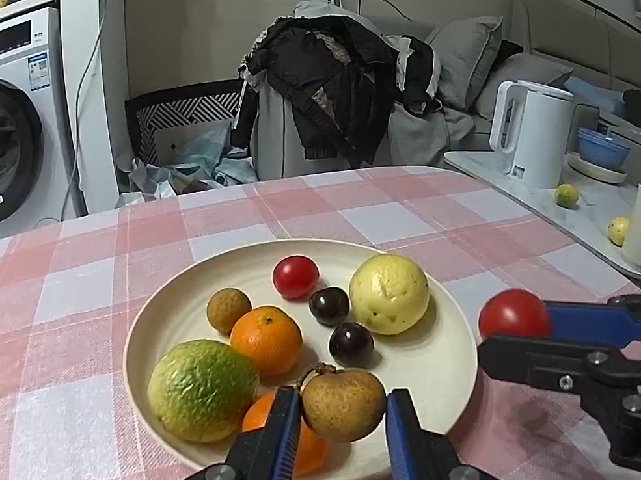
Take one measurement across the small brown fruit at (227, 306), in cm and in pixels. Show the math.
Real size ≈ 2.7 cm
Endpoints: (211, 325), (241, 291)
Size in the image = sqrt((241 - 211)^2 + (325 - 291)^2) = 45 px
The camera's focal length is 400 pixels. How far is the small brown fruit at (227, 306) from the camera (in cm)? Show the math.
Depth = focal length * real size / size in the image = 400 * 2.7 / 45 = 24.0 cm
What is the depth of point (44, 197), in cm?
96.4
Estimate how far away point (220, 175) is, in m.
1.440
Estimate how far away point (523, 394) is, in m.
0.216
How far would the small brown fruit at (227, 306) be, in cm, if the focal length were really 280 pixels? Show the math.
Depth = focal length * real size / size in the image = 280 * 2.7 / 45 = 16.8 cm
